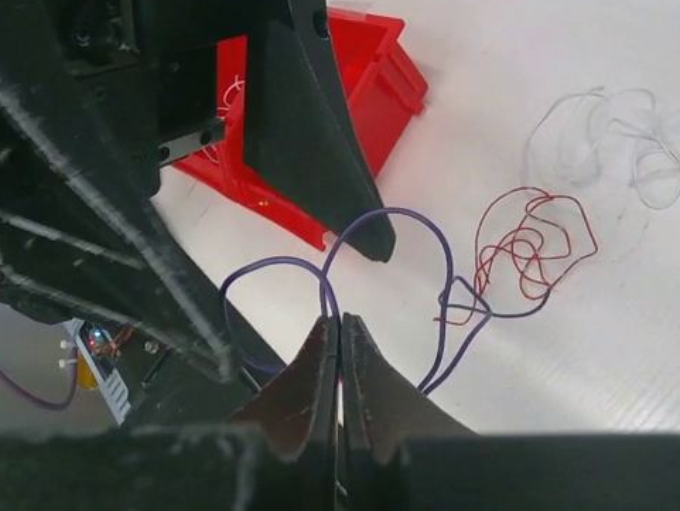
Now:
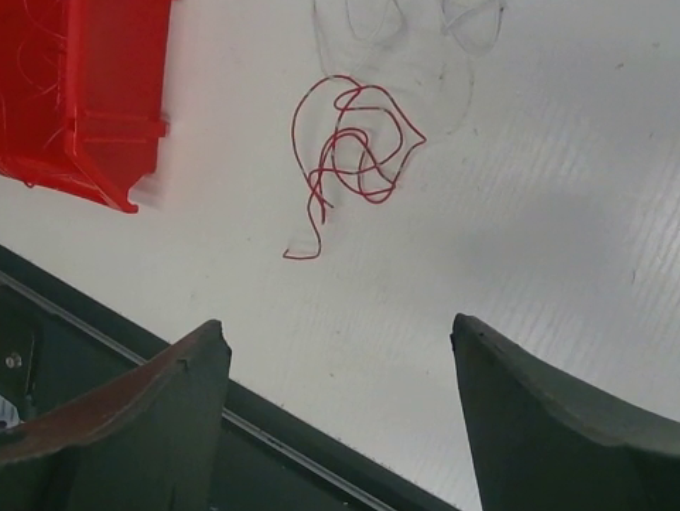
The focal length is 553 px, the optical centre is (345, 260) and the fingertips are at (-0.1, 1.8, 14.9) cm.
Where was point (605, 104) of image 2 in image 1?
out of view
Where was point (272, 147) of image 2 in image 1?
[457, 226]
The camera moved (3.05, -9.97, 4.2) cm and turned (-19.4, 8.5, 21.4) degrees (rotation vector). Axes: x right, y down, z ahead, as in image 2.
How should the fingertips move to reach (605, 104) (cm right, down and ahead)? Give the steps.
In image 1: out of view, so can't triangulate
Depth by eye ≈ 26.4 cm
Right of the camera ≈ 12.6 cm
Down from the camera ≈ -7.5 cm
From the fingertips = (right, down, depth) − fingertips = (12.6, -7.5, 26.4) − (-0.1, 1.8, 14.9) = (12.7, -9.3, 11.5) cm
Would closing now pinch that exact spot? no
